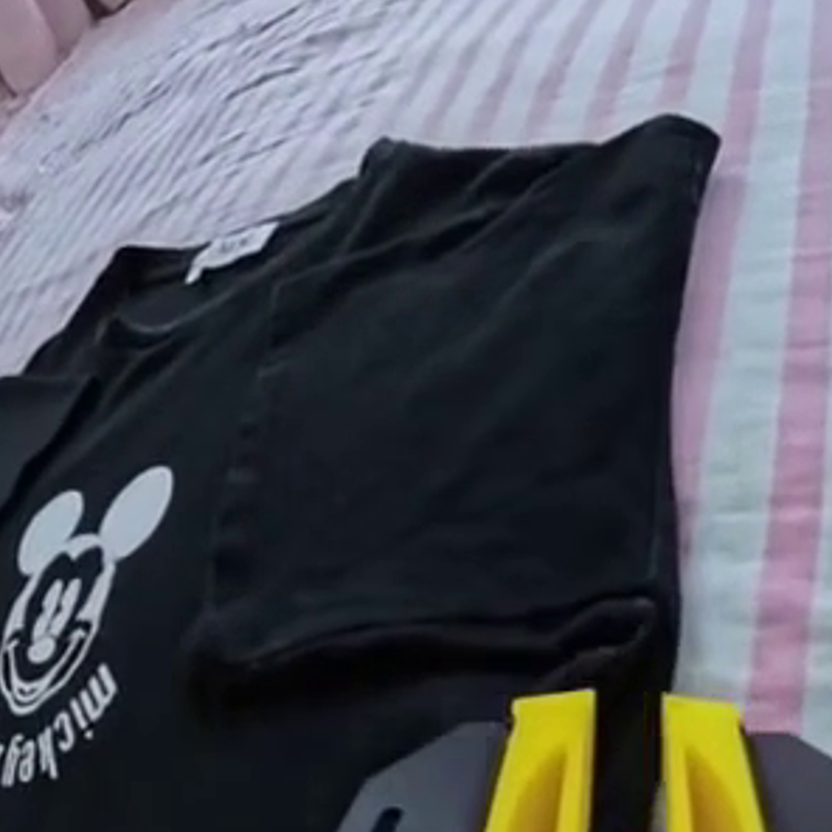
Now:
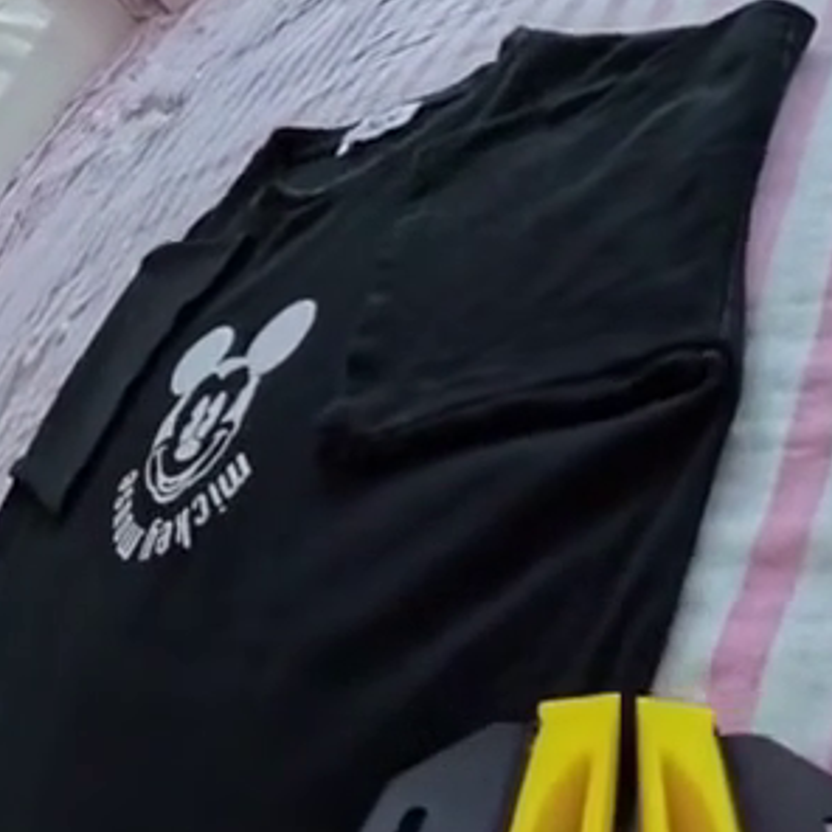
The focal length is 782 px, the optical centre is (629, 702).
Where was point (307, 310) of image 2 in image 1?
[163, 482]
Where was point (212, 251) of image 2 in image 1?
[54, 393]
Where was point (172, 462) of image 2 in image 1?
[26, 663]
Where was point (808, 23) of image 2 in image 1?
[711, 144]
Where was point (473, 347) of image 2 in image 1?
[359, 553]
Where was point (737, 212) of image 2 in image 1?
[656, 390]
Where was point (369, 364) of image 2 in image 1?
[237, 563]
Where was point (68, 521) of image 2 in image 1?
out of view
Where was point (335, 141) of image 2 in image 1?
[184, 265]
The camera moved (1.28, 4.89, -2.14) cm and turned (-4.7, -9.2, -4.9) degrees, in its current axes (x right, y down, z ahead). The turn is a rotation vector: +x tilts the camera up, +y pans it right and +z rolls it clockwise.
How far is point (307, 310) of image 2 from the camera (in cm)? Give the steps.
Same point in image 1: (163, 482)
Lens distortion: too large to triangulate
Depth by eye ≈ 28.9 cm
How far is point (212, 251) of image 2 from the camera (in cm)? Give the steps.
Same point in image 1: (54, 393)
Lens distortion: too large to triangulate
Depth by eye ≈ 36.4 cm
